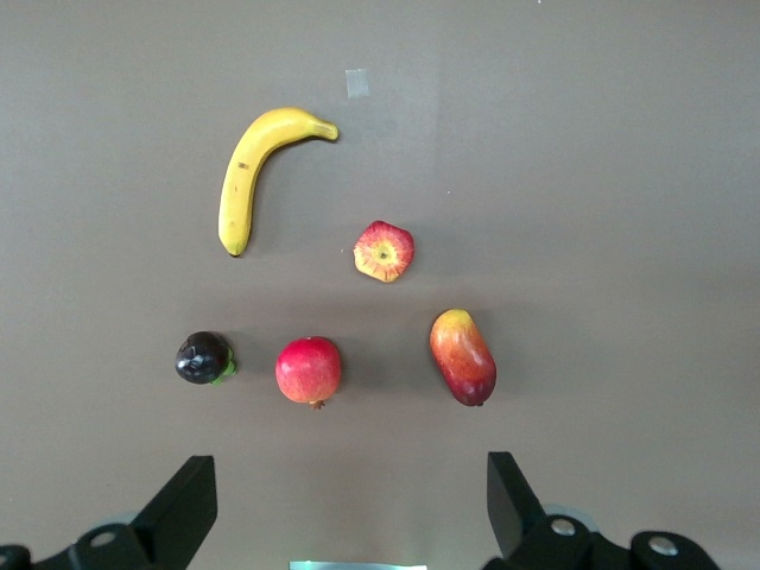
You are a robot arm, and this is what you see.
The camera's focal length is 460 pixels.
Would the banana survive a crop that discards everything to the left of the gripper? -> no
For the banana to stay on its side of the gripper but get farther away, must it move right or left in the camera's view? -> left
